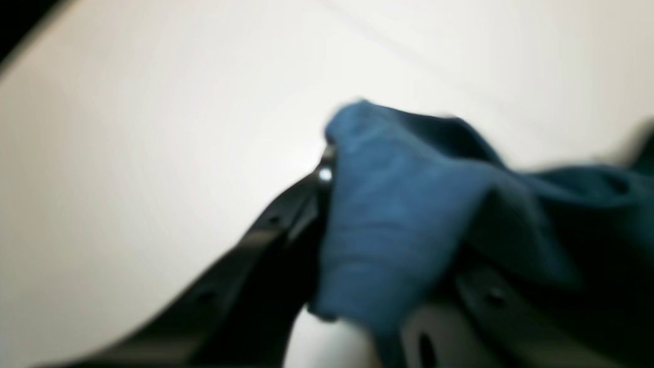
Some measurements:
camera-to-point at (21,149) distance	308 millimeters
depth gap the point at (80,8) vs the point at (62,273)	181 millimeters
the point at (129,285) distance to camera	237 millimeters
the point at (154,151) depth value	300 millimeters
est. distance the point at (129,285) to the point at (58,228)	79 millimeters
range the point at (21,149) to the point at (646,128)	547 millimeters
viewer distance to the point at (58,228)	264 millimeters
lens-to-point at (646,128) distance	285 millimeters
